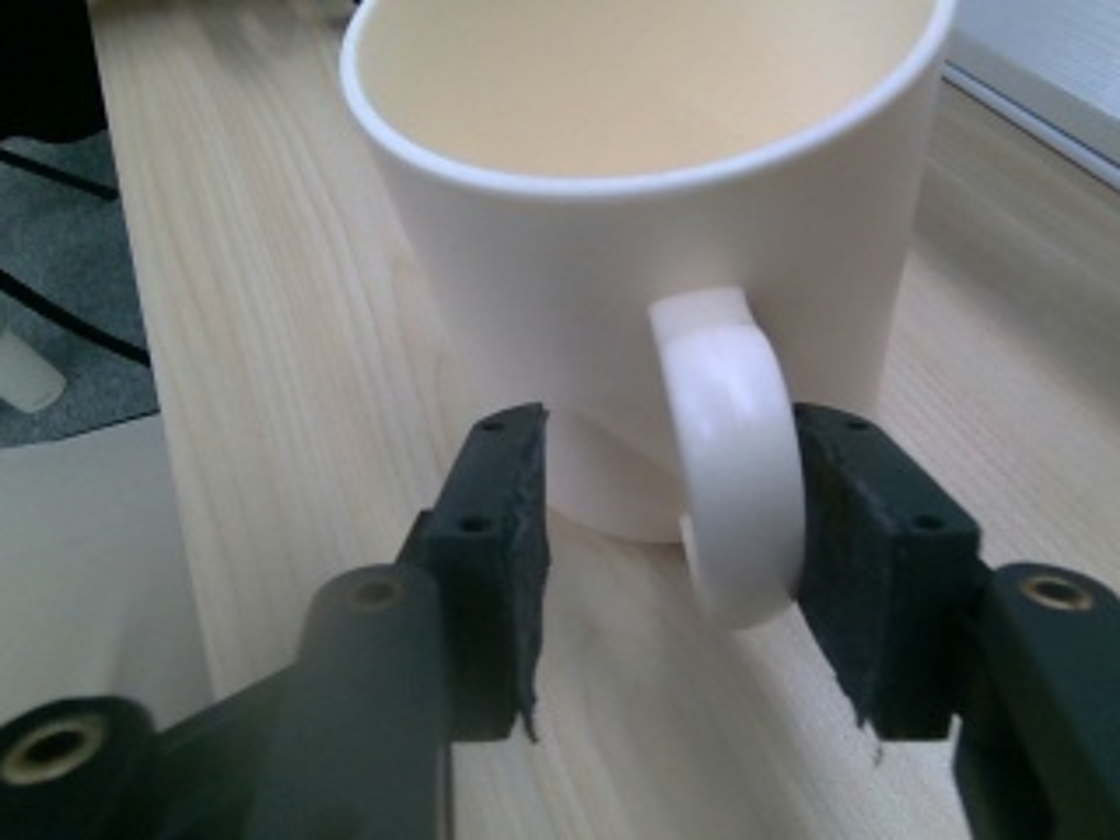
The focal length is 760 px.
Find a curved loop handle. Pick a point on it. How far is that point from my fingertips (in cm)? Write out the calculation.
Where the fingertips would meet: pixel (661, 463), depth: about 11.2 cm
Curved loop handle: pixel (743, 526), depth: about 8.0 cm
Ahead = object depth - fingertip depth = 8.0 - 11.2 = -3.2 cm
Right of the fingertips: about 0.6 cm
Down from the fingertips: about 0.5 cm
Total distance = sqrt(ahead^2 + right^2 + down^2) = sqrt((-3.2)^2 + 0.6^2 + 0.5^2) = 3.3 cm
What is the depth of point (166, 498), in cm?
27.0
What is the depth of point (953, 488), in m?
0.149
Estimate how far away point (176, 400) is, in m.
0.195
